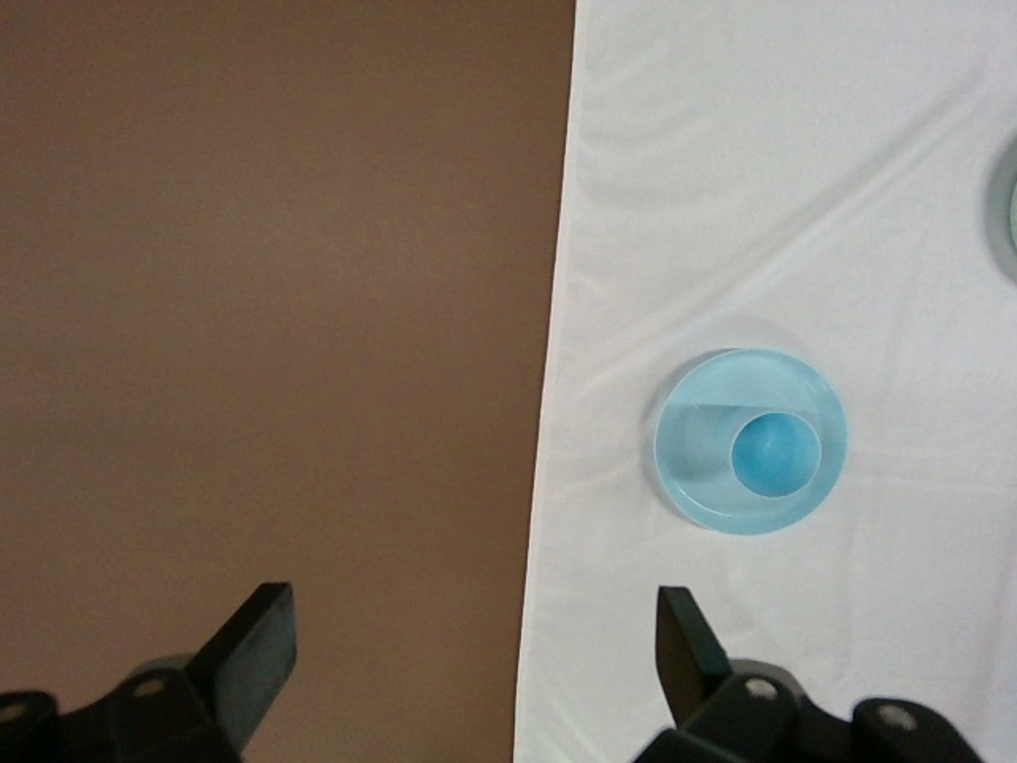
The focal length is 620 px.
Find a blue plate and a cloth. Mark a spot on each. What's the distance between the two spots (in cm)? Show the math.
Blue plate: pixel (765, 380), depth ~ 59.5 cm
Cloth: pixel (788, 170), depth ~ 57.1 cm
Gap in the image plane ~ 19.6 cm
Depth gap = 59.5 - 57.1 = 2.4 cm
Distance = sqrt(gap in the image plane**2 + depth gap**2) = sqrt(19.6**2 + 2.4**2) = 19.7 cm
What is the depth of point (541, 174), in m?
0.581
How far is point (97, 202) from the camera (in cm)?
60.2
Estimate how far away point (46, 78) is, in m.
0.588
